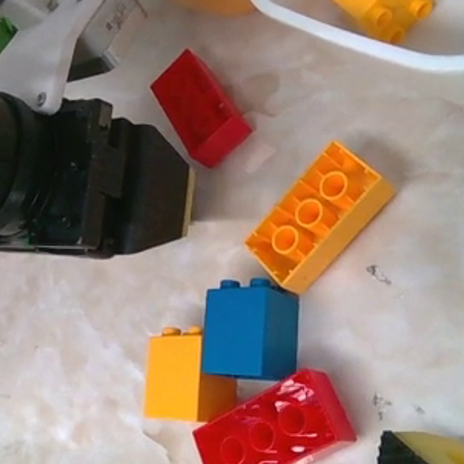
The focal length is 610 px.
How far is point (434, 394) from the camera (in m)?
0.237
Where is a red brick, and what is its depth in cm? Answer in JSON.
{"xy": [274, 432], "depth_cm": 25.0}
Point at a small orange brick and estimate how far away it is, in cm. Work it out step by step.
Pixel: (178, 378)
Edge pixels: (188, 421), (194, 328)
Size in pixels = √((194 − 188)² + (421 − 328)²) = 93 px
Real size ≈ 4.2 cm
Depth = focal length × real size / size in pixels = 610 × 4.2 / 93 = 27.5 cm
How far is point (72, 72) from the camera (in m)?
0.285
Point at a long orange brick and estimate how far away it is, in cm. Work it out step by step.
Pixel: (320, 215)
Edge pixels: (269, 274), (366, 165)
Size in pixels = √((366 − 269)² + (274 − 165)²) = 146 px
Real size ≈ 6.4 cm
Depth = focal length × real size / size in pixels = 610 × 6.4 / 146 = 26.7 cm
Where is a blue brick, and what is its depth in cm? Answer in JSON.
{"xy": [251, 329], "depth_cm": 26.0}
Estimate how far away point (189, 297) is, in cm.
32.6
